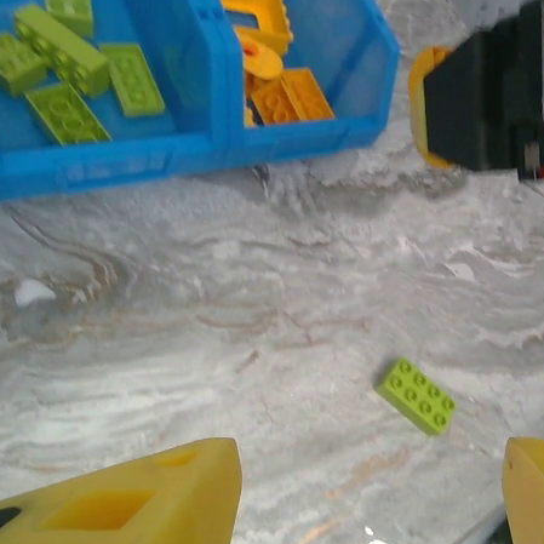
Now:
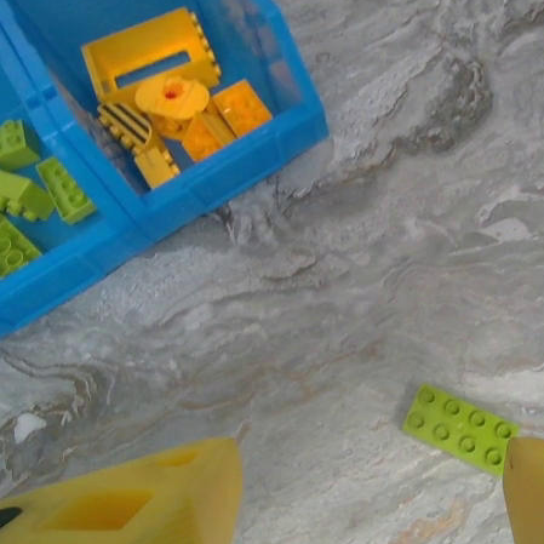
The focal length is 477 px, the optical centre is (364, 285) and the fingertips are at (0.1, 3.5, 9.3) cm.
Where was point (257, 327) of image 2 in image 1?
[277, 276]
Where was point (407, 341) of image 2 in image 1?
[387, 324]
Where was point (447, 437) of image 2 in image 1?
[414, 399]
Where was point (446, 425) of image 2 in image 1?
[414, 390]
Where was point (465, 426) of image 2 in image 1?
[425, 394]
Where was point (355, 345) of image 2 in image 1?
[350, 316]
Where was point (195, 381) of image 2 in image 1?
[216, 302]
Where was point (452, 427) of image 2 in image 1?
[417, 392]
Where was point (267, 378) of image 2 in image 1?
[279, 319]
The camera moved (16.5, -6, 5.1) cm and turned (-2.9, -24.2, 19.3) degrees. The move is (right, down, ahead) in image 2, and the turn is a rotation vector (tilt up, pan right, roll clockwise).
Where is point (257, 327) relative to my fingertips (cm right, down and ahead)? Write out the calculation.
Match in image 1: (277, 276)
Lens distortion: small
Corrected for the turn = (277, 276) rotated by (2.9, 24.2, -19.3) degrees = (476, 247)
Parallax in x = 476 − 257 = 219 px
Pixels from centre = 476 − 364 = 112 px
Depth = (focal length × move right − pixels from centre × move ahead) ÷ parallax = (477 × 16.5 − 112 × 5.1) ÷ 219 = (7870.5 − 571.2) ÷ 219 = 7299.3 ÷ 219 = 33.3 cm
Right of the camera = (x − centre x) × depth ÷ focal length = (257 − 364) × 33.3 ÷ 477 = -7.5 cm
Down from the camera = (y − centre y) × depth ÷ focal length = (327 − 285) × 33.3 ÷ 477 = 2.9 cm
From the fingertips = (right, down, depth) − fingertips = (-7.5, 2.9, 33.3) − (0.1, 3.5, 9.3) = (-7.6, -0.6, 24.0) cm
Between the fingers? no
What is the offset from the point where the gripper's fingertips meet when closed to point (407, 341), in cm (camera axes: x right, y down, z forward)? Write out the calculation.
Match in image 1: (387, 324)
Lens distortion: small
Corrected for the turn = (387, 324) rotated by (2.9, 24.2, -19.3) degrees = (612, 255)
Parallax in x = 612 − 407 = 205 px
Pixels from centre = 612 − 364 = 248 px
Depth = (focal length × move right − pixels from centre × move ahead) ÷ parallax = (477 × 16.5 − 248 × 5.1) ÷ 205 = (7870.5 − 1264.8) ÷ 205 = 6605.7 ÷ 205 = 32.2 cm
Right of the camera = (x − centre x) × depth ÷ focal length = (407 − 364) × 32.2 ÷ 477 = 2.9 cm
Down from the camera = (y − centre y) × depth ÷ focal length = (341 − 285) × 32.2 ÷ 477 = 3.8 cm
From the fingertips = (right, down, depth) − fingertips = (2.9, 3.8, 32.2) − (0.1, 3.5, 9.3) = (2.8, 0.3, 22.9) cm
Between the fingers? no
